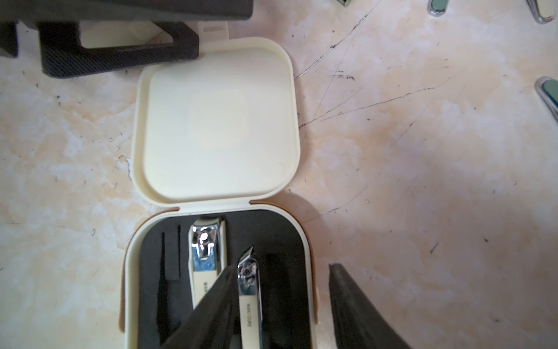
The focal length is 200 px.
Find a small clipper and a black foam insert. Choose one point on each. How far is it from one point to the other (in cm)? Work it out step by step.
Small clipper: at (248, 268), depth ≈ 11.8 cm
Black foam insert: at (260, 228), depth ≈ 12.4 cm
Difference in the image plane ≈ 2.2 cm
Depth difference = 12.4 − 11.8 = 0.6 cm
Straight-line distance = √(difference in the image plane² + depth difference²) = √(2.2² + 0.6²) = 2.3 cm
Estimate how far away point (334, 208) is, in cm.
13.2
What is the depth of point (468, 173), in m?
0.132
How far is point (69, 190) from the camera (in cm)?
14.0
